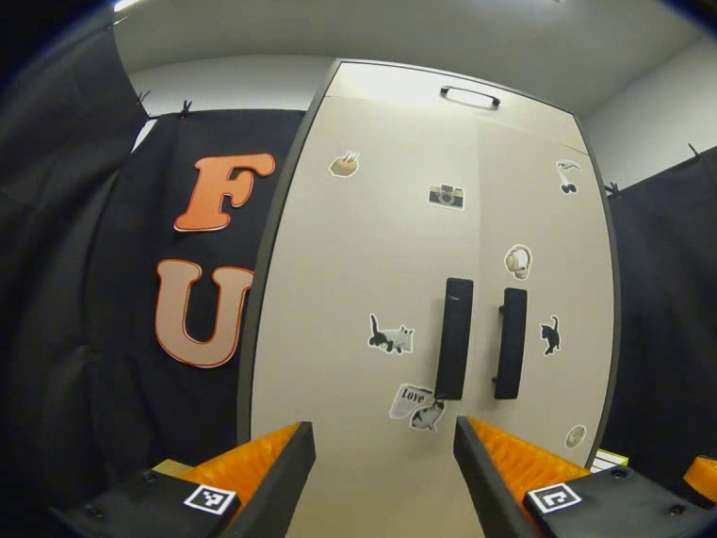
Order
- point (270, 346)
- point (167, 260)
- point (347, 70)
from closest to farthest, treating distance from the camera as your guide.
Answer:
point (270, 346) < point (347, 70) < point (167, 260)

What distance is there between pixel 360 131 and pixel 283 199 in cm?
16.5

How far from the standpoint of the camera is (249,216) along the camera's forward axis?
82.5cm

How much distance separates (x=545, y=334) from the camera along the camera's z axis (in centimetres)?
32.6

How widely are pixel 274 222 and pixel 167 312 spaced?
1.991 feet

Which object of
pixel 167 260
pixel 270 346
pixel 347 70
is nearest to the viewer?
pixel 270 346

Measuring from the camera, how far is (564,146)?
0.412 meters

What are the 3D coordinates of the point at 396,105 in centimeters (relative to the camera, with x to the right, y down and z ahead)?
(5.5, -30.8, 42.7)

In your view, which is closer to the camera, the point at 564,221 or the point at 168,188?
the point at 564,221

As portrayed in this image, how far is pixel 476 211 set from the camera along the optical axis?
36.8 cm

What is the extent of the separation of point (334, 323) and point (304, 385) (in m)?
0.089

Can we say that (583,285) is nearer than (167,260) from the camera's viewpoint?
Yes

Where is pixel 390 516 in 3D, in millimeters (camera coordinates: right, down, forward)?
(33, 373, 269)

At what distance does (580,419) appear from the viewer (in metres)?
0.295

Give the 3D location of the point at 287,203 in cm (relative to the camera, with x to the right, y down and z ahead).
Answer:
(-9.1, -9.5, 37.1)

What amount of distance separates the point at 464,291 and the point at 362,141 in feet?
0.909

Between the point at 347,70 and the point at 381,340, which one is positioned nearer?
the point at 381,340

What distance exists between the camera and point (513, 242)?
14.03 inches

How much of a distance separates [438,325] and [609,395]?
0.308m

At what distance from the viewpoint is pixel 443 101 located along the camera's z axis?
436mm

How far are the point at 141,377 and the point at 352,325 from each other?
0.839 meters

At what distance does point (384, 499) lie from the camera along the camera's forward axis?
0.909 ft

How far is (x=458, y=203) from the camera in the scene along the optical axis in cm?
37.1
